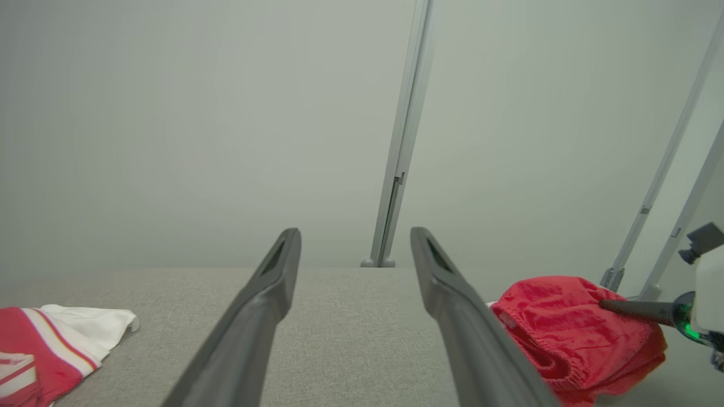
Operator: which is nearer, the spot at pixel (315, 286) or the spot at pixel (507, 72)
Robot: The spot at pixel (315, 286), it seems.
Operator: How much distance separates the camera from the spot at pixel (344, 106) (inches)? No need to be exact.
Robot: The spot at pixel (344, 106) sits about 26 in away.
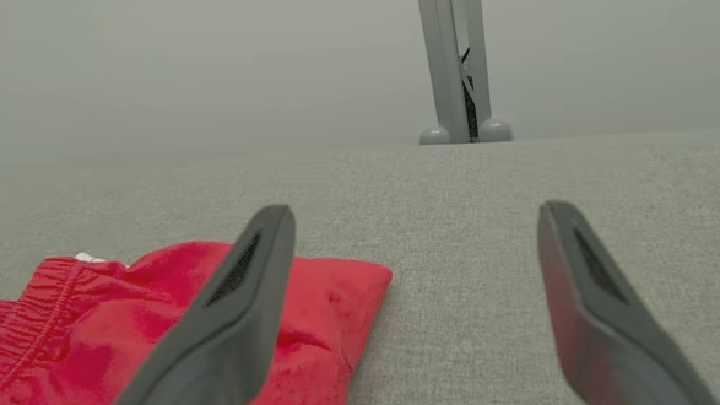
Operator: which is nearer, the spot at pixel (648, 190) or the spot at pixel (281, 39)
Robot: The spot at pixel (648, 190), it seems.
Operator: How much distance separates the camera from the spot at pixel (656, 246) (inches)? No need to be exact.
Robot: The spot at pixel (656, 246) sits about 11 in away.
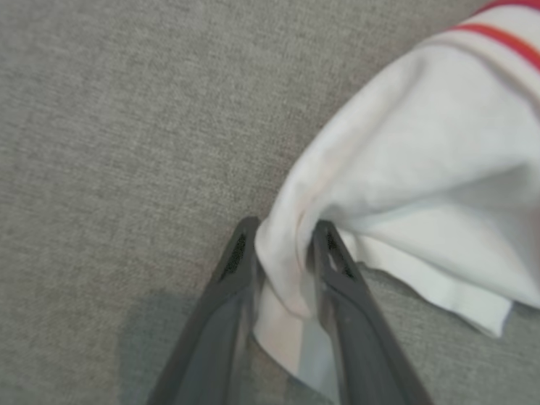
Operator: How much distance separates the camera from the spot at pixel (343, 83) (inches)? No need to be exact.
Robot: The spot at pixel (343, 83) sits about 4 in away.
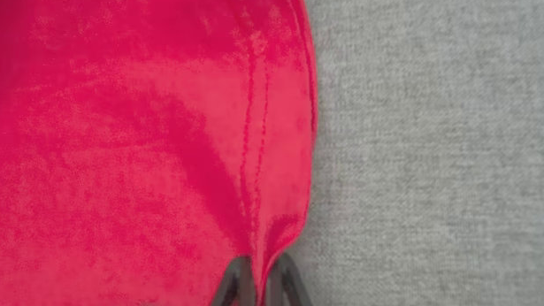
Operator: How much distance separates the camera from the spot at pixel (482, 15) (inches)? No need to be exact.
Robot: The spot at pixel (482, 15) sits about 5 in away.
